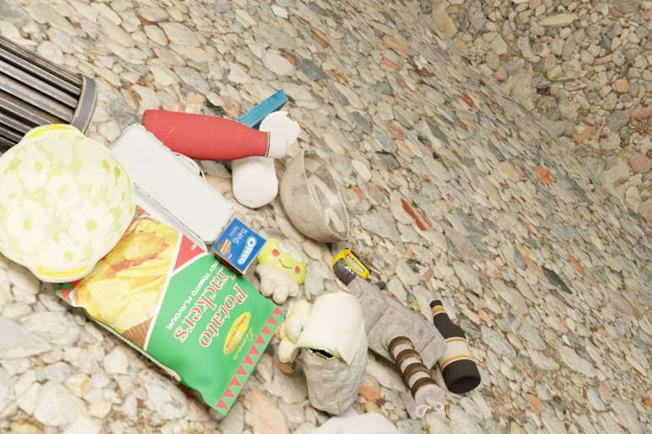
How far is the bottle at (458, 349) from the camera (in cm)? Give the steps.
Edges: (433, 300), (467, 392)
Real size parallel to the image plane ~ 17.2 cm
Size in pixels = sqrt((467 - 433)**2 + (392 - 300)**2) = 98 px
Focal length ~ 780 px
Depth = focal length * real size / size in pixels = 780 * 17.2 / 98 = 136.9 cm
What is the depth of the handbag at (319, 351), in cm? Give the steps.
Edges: (332, 291), (333, 415)
Real size parallel to the image plane ~ 17.1 cm
Size in pixels = sqrt((333 - 332)**2 + (415 - 291)**2) = 124 px
Depth = focal length * real size / size in pixels = 780 * 17.1 / 124 = 107.6 cm
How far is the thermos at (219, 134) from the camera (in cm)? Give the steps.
Edges: (142, 125), (298, 130)
Real size parallel to the image plane ~ 25.3 cm
Size in pixels = sqrt((298 - 142)**2 + (130 - 125)**2) = 156 px
Depth = focal length * real size / size in pixels = 780 * 25.3 / 156 = 126.5 cm
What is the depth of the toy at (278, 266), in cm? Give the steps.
Edges: (279, 240), (279, 304)
Real size parallel to the image plane ~ 10.1 cm
Size in pixels = 304 - 240 = 64 px
Depth = focal length * real size / size in pixels = 780 * 10.1 / 64 = 123.1 cm
